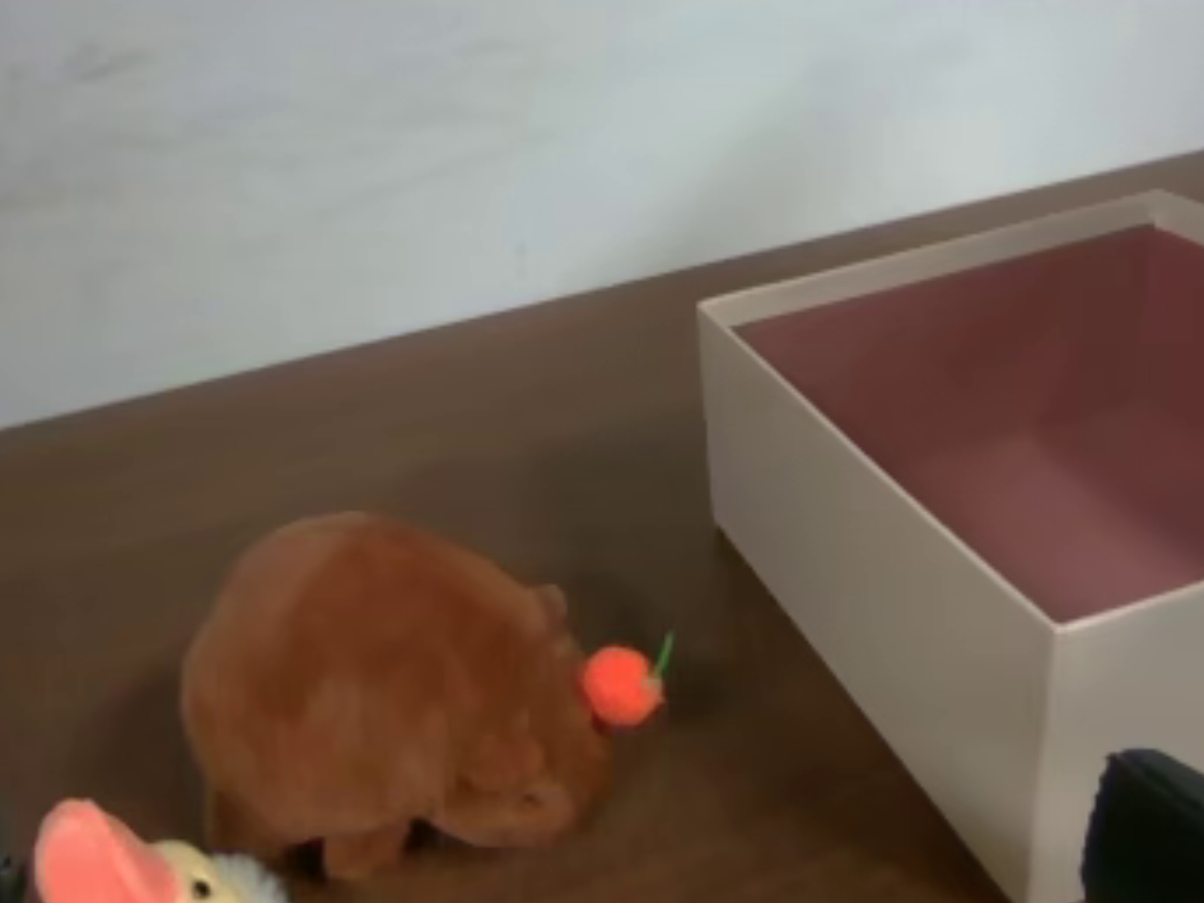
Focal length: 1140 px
Which vertical rule-of-thirds line is the brown plush nearer to: right or left?
A. right
B. left
-> B
Suppose the lens faces north horizontally: is the brown plush more to the east or west of the image centre?
A. east
B. west
-> B
